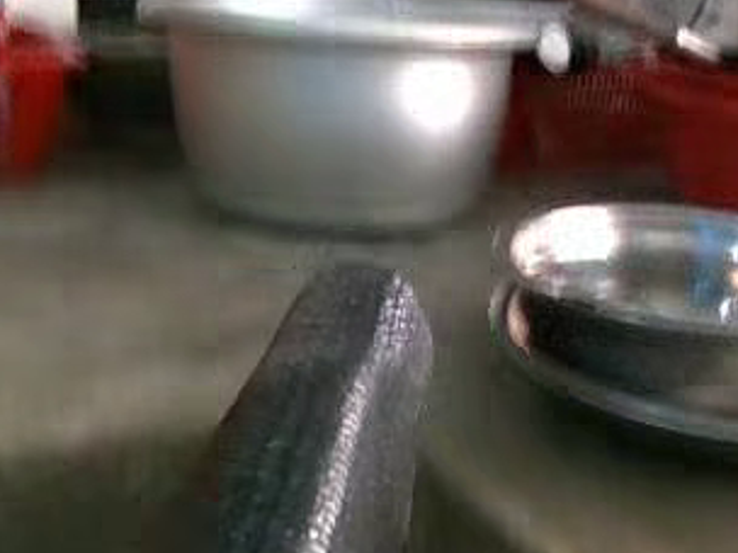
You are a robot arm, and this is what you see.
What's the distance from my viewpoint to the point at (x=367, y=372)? About 7.6 centimetres.
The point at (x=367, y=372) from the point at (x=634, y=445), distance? 28.3 centimetres or so.
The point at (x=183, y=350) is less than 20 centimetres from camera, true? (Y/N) N.
